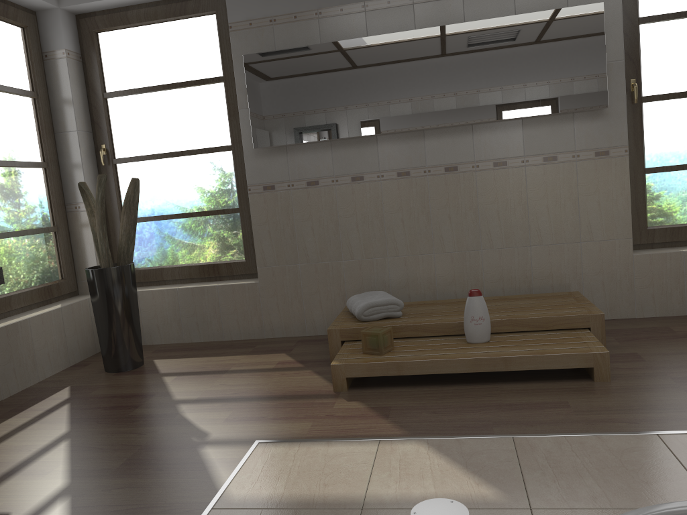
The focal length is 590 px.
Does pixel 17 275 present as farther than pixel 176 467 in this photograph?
Yes

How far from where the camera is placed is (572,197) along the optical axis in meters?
3.69

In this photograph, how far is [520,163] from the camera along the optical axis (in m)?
3.71

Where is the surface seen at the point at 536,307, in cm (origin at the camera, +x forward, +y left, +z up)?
(332, -107, -28)

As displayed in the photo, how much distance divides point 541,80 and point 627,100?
613mm

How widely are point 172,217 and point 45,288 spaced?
0.97 meters

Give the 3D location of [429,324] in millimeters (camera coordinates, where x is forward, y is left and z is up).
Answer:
(3193, -463, -358)

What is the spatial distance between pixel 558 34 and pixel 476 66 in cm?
50

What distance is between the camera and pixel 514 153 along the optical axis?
371cm

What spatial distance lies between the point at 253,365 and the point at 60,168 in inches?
82.7

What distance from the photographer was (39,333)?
12.0ft

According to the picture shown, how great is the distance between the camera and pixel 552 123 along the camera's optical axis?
3652 millimetres

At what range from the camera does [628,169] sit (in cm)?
361

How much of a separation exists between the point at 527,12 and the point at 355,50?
1.06 meters

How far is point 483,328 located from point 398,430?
84cm

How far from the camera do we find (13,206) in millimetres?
3787

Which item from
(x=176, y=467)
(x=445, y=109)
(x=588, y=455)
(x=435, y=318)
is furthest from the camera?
(x=445, y=109)

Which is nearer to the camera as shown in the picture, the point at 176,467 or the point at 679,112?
the point at 176,467

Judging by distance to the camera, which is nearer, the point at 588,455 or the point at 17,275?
the point at 588,455

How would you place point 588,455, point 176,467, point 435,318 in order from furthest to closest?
point 435,318, point 176,467, point 588,455

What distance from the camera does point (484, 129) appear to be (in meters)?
3.73

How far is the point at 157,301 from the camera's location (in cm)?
426

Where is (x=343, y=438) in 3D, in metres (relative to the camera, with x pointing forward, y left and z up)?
(2.36, 0.00, -0.72)
